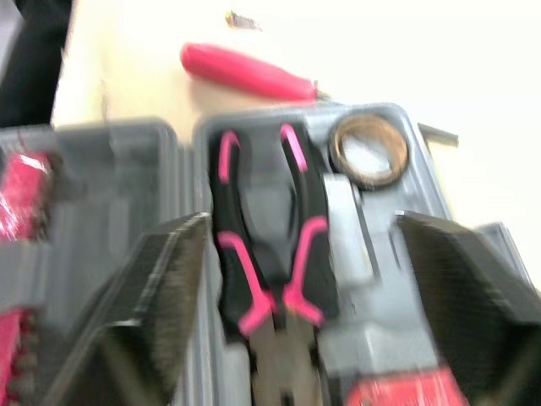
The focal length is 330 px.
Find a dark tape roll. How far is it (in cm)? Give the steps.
Pixel: (367, 127)
Edges: (334, 127), (401, 173)
Size in the image = √((401 - 334)² + (173 - 127)²) = 81 px
Actual size ≈ 4.2 cm
Depth = focal length · actual size / size in the image = 330 · 4.2 / 81 = 17.1 cm
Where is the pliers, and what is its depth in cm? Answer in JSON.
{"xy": [308, 295], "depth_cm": 13.1}
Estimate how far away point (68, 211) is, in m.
0.167
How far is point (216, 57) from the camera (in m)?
0.201
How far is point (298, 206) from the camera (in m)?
0.153
